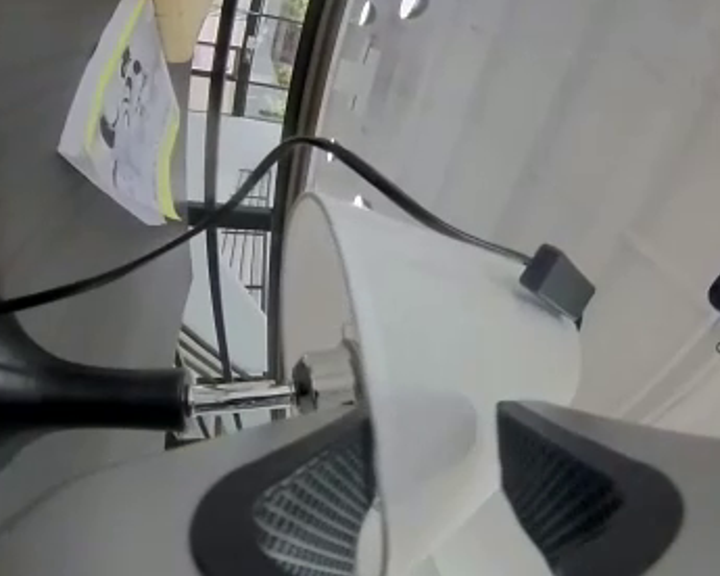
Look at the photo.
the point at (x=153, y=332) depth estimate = 49.7 cm
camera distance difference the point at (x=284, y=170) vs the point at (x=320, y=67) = 14.0 cm
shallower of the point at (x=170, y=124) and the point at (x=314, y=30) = the point at (x=170, y=124)
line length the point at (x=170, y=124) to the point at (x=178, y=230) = 27.0 cm
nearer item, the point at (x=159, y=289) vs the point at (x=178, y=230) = the point at (x=159, y=289)
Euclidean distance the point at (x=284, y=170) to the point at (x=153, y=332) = 48.6 cm
